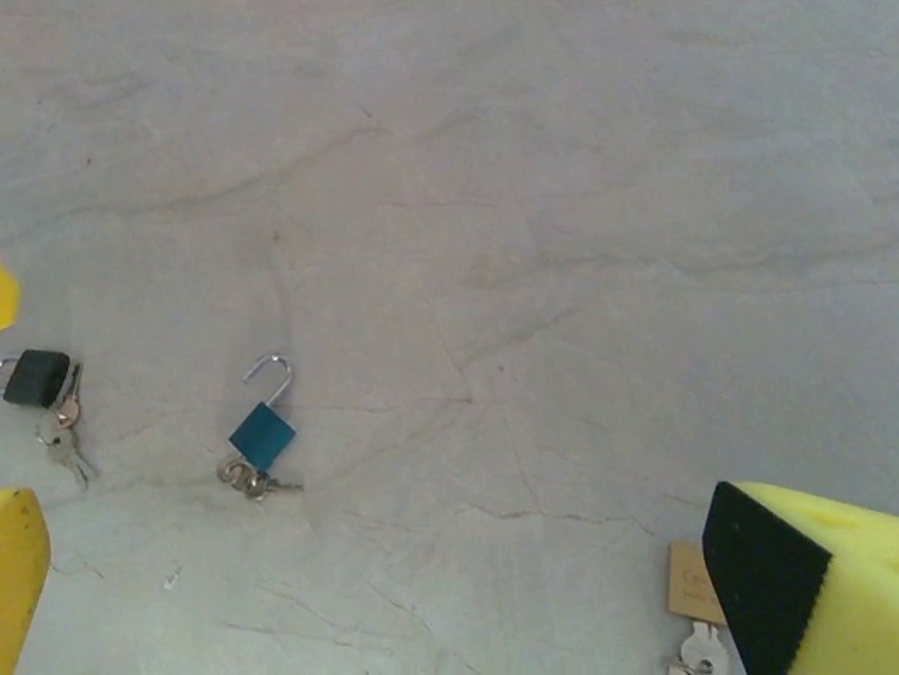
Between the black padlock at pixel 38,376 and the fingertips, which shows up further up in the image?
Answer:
the black padlock at pixel 38,376
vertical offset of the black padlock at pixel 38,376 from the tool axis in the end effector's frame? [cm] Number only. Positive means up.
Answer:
-14.6
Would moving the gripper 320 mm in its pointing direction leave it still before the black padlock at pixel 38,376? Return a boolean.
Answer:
false
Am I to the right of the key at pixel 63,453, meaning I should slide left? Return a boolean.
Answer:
true
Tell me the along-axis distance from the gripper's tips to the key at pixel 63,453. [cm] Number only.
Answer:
20.9
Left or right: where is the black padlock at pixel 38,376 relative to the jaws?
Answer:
left
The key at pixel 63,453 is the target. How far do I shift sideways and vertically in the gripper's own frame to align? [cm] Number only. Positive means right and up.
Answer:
-16.5, -17.5
